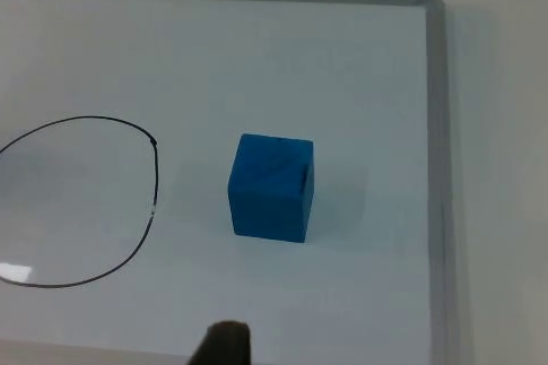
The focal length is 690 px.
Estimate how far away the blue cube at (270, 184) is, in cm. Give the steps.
Actual span ~ 6.9 cm
Edge pixels: (264, 237), (277, 136)
Apparent span = sqrt((277 - 264)**2 + (237 - 136)**2) = 102 px
Depth = focal length * actual span / apparent span = 690 * 6.9 / 102 = 46.7 cm
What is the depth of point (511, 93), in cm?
55.9
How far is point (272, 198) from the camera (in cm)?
43.0
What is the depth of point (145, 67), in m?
0.593
